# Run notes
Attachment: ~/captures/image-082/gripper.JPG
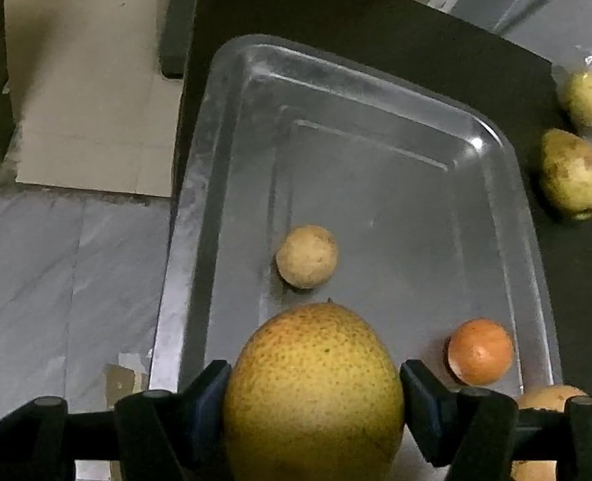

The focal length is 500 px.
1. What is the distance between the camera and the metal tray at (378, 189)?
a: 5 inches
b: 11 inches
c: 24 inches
b: 11 inches
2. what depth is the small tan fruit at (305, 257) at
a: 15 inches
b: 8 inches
b: 8 inches
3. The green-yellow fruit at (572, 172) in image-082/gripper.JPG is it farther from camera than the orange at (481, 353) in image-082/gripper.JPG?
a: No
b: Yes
b: Yes
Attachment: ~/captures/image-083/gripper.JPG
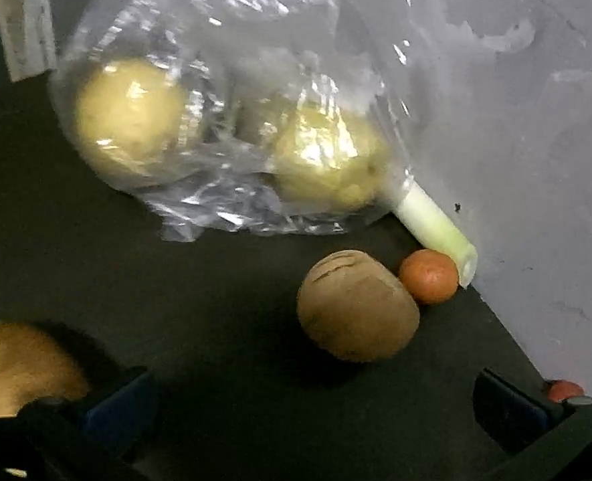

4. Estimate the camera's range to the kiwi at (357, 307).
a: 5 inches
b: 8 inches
b: 8 inches
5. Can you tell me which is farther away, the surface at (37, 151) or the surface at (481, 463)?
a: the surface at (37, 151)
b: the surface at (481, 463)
a: the surface at (37, 151)
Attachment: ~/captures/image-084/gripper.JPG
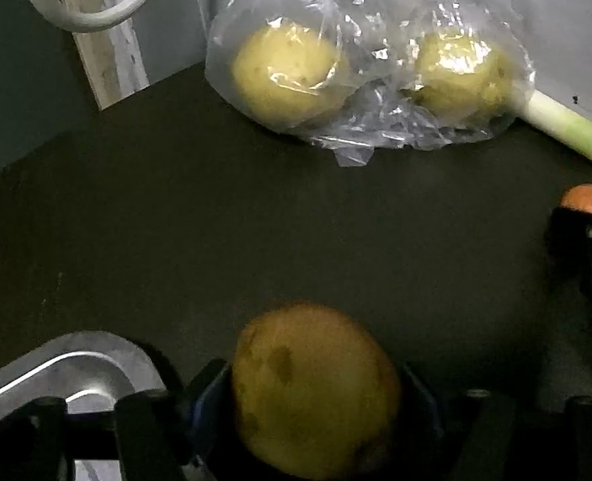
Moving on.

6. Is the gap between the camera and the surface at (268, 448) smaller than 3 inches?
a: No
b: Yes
a: No
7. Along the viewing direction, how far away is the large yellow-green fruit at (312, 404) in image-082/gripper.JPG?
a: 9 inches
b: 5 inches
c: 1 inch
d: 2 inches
b: 5 inches
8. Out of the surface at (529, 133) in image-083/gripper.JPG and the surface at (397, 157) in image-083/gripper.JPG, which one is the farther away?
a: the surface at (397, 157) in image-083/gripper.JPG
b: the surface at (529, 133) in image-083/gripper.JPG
a: the surface at (397, 157) in image-083/gripper.JPG
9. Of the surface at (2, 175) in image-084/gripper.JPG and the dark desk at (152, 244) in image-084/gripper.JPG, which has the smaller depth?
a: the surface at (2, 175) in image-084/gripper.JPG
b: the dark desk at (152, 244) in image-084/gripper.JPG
b: the dark desk at (152, 244) in image-084/gripper.JPG
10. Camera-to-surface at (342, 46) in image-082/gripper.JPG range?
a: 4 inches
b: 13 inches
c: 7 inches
b: 13 inches
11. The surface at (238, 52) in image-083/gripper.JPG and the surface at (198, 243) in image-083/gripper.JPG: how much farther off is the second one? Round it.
2 inches.
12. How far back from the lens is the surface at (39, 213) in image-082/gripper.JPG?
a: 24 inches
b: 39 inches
b: 39 inches
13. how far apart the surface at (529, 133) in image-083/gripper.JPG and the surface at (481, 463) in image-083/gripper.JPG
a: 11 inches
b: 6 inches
b: 6 inches
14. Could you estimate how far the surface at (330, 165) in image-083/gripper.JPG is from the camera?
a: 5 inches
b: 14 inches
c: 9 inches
c: 9 inches
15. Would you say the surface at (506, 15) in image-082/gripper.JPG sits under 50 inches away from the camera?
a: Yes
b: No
a: Yes
